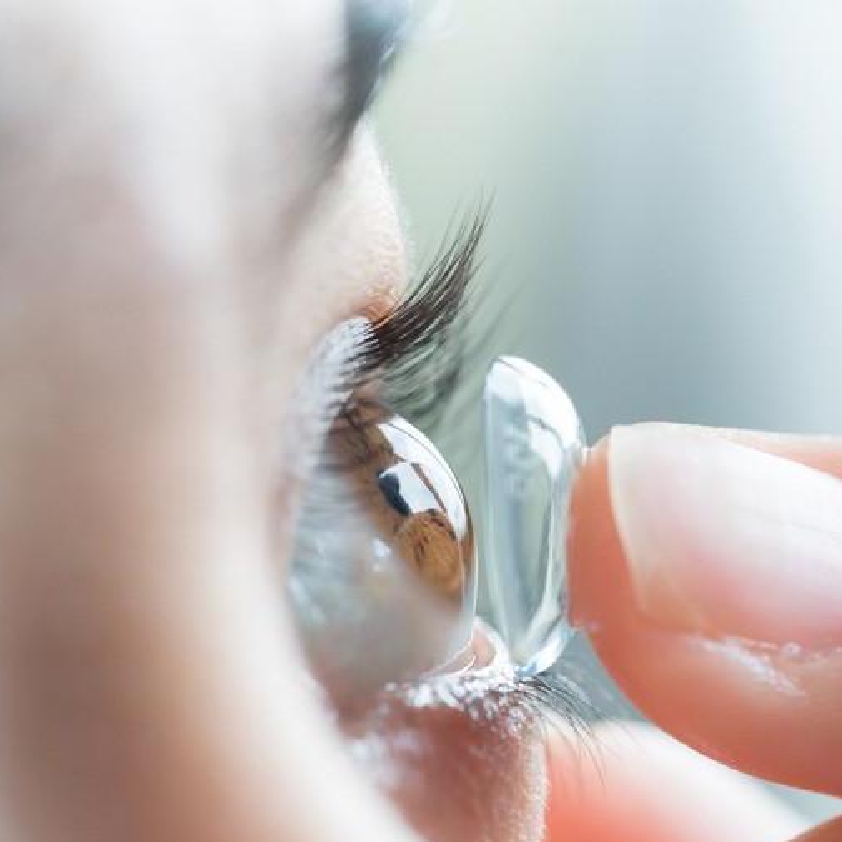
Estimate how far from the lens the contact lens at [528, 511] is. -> 4.3 in
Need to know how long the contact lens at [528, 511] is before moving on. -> 0.6 in
